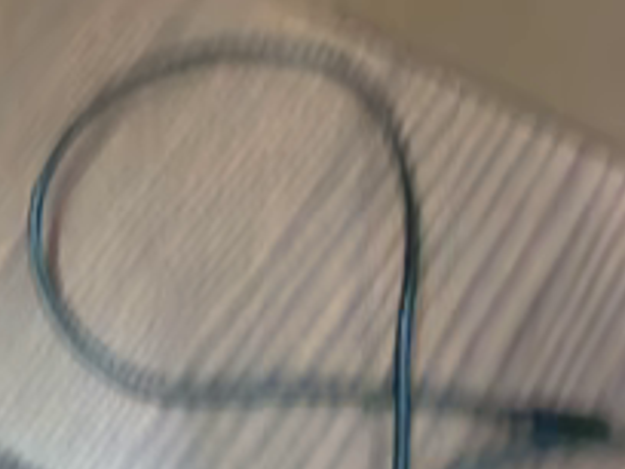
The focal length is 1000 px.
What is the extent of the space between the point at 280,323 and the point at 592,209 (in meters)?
0.117

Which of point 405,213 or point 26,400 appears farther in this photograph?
point 405,213

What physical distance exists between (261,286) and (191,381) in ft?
0.143

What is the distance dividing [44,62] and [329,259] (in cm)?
14.3

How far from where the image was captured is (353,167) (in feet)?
1.284

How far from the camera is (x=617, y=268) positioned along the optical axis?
38.1 centimetres

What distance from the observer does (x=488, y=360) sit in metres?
0.369

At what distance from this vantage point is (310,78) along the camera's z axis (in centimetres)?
40.3

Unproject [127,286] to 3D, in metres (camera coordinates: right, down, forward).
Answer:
(-0.070, 0.020, 0.373)

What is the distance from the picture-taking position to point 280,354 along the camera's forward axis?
0.367 meters

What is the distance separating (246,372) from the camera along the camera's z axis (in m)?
0.365

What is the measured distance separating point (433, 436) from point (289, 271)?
7.4 centimetres

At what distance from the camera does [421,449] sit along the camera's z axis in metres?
0.358

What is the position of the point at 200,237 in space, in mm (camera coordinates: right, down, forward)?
(-43, 1, 381)

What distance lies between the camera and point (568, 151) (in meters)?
0.395

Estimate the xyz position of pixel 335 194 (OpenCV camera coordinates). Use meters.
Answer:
(0.007, -0.015, 0.388)

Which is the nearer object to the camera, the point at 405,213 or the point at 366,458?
the point at 366,458

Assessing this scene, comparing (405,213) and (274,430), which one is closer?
(274,430)

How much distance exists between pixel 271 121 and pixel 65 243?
0.094 metres

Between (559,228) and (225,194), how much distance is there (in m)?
0.118

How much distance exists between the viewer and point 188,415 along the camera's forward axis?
14.14 inches
